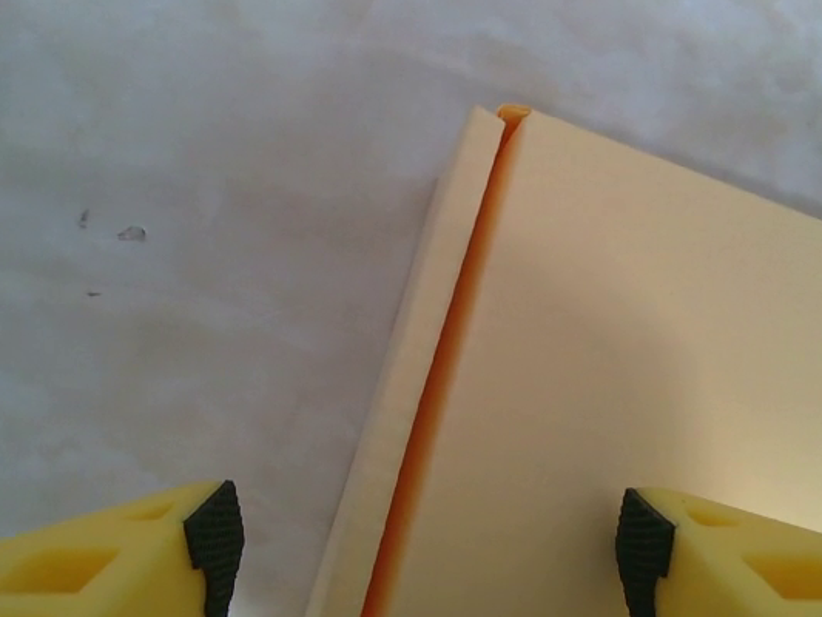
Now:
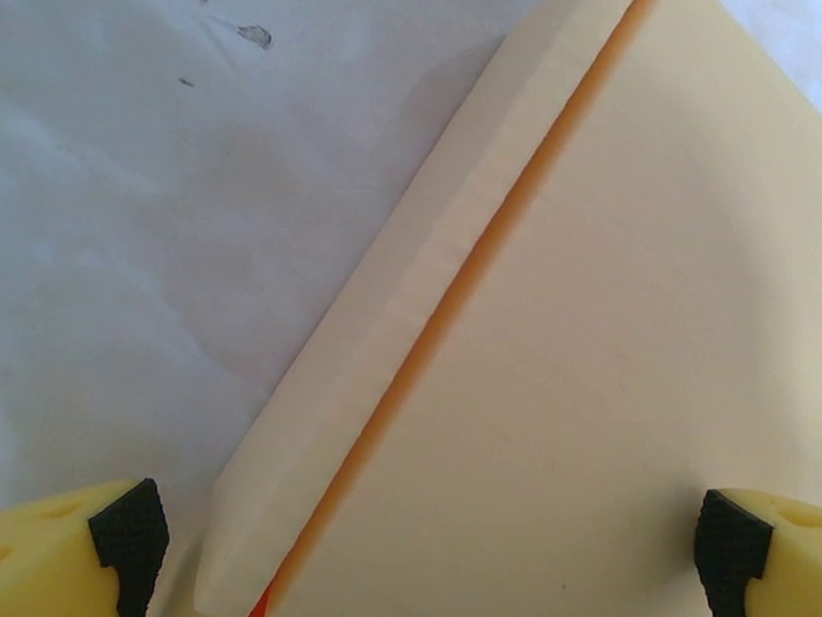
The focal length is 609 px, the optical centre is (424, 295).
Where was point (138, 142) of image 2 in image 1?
[74, 354]
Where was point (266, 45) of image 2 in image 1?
[142, 238]
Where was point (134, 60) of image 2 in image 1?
[50, 295]
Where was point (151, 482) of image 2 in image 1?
on the gripper
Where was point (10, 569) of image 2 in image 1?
on the gripper
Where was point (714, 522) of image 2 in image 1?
on the gripper
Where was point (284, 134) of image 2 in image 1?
[184, 299]
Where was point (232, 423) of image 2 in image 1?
hidden
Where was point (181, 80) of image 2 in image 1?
[89, 294]
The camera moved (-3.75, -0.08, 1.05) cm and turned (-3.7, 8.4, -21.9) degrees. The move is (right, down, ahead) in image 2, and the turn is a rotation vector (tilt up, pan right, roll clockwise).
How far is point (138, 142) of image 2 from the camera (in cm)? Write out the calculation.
Match in image 1: (74, 354)
Lens distortion: small
Without the rotation = (74, 354) rotated by (3.7, -8.4, 21.9) degrees = (-45, 152)
Disparity in x = -45 − 138 = -183 px
Pixels from centre = -45 − 424 = -469 px
Depth = (focal length × move right − pixels from centre × move ahead) ÷ disparity = (609 × (-3.75) − (-469) × 1.05) ÷ (-183) = (-2283.75 − (-492.45)) ÷ (-183) = -1791.3 ÷ (-183) = 9.8 cm
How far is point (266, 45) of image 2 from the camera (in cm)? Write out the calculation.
Match in image 1: (142, 238)
Lens distortion: small
Without the rotation = (142, 238) rotated by (3.7, -8.4, 21.9) degrees = (77, 64)
Disparity in x = 77 − 266 = -189 px
Pixels from centre = 77 − 424 = -347 px
Depth = (focal length × move right − pixels from centre × move ahead) ÷ disparity = (609 × (-3.75) − (-347) × 1.05) ÷ (-189) = (-2283.75 − (-364.35)) ÷ (-189) = -1919.4 ÷ (-189) = 10.2 cm
